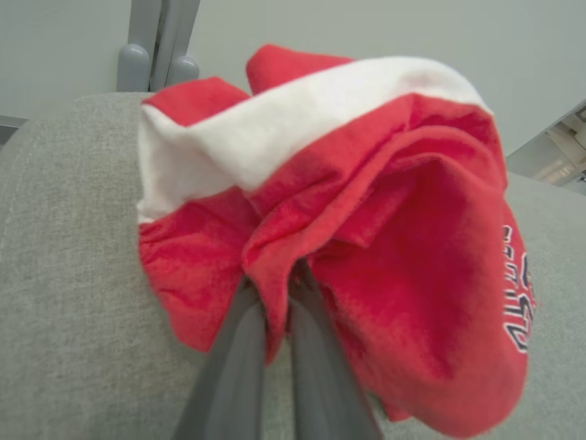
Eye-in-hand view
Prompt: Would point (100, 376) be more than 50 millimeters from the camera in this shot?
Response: yep

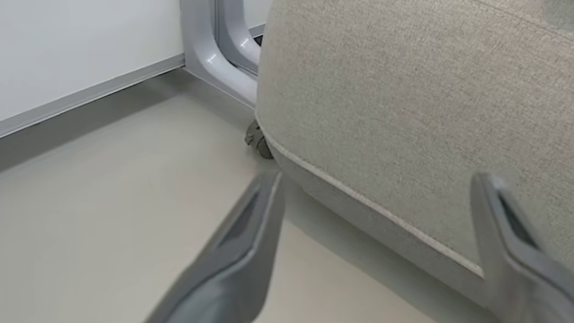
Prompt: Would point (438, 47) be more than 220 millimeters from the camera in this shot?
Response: yep

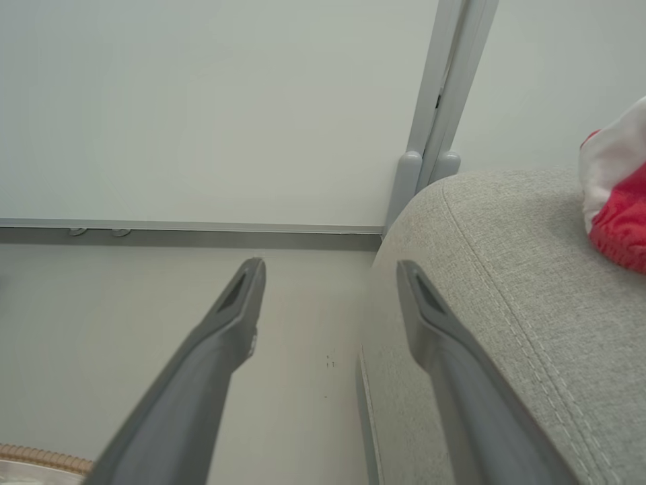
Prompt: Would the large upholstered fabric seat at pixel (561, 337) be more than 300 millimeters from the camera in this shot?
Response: nope

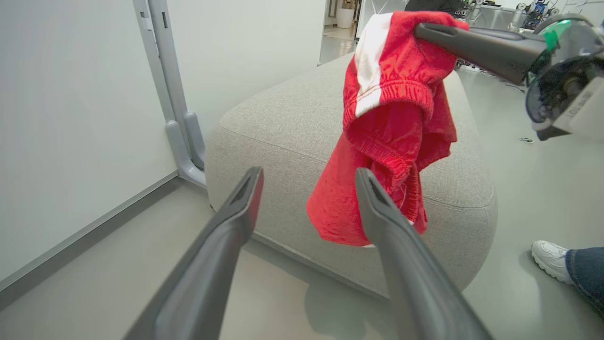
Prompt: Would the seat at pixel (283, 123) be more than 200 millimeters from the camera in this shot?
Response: yep

